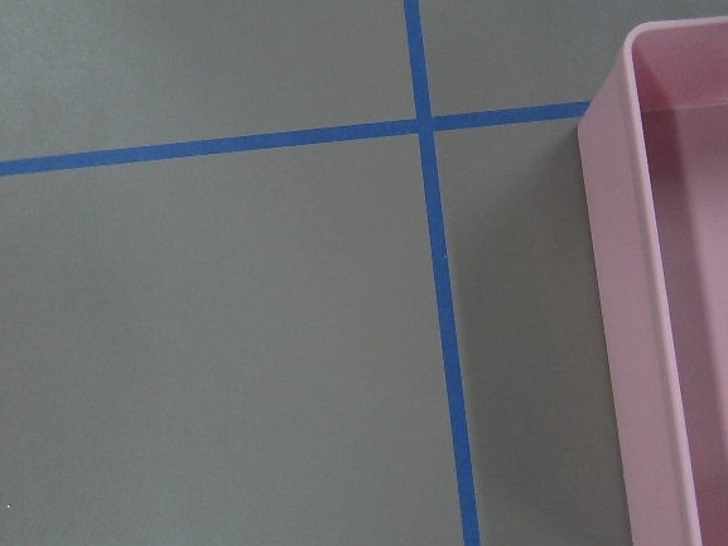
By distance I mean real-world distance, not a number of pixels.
> Please give distance of pixel x=588, y=25 from pixel x=18, y=107.
approx. 38.5 cm
> What's the distance to pixel x=88, y=230 from the camera position?
approx. 38.7 cm
> What's the z-distance of pixel x=18, y=107 from the camera?
approx. 39.7 cm
> camera to pixel x=292, y=305 distance pls
approx. 37.8 cm
